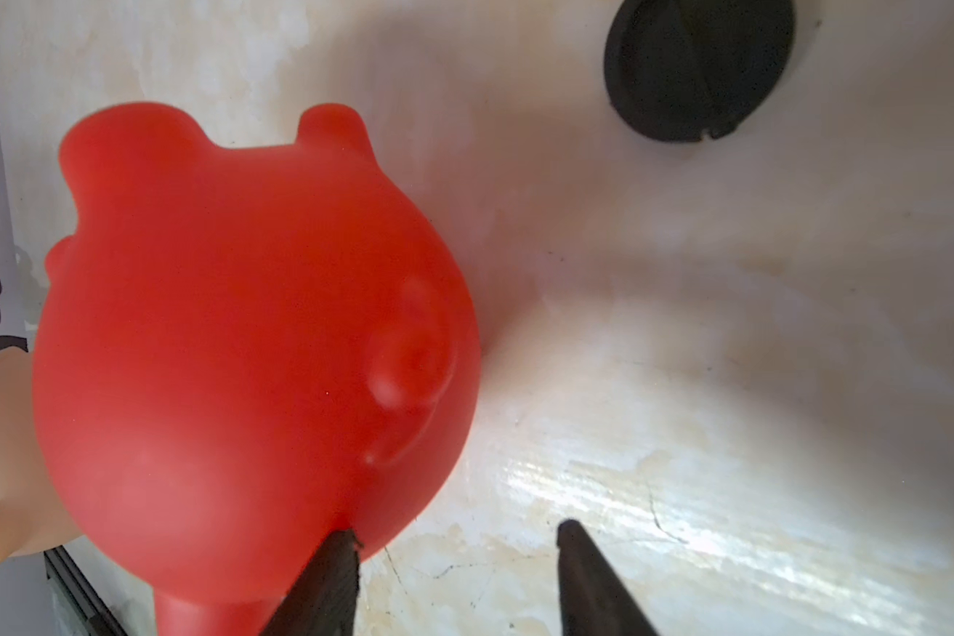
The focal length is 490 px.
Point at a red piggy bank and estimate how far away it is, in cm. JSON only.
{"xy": [256, 380], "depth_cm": 8.3}
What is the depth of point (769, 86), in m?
0.10
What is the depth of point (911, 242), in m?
0.09
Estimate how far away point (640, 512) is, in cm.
13.1
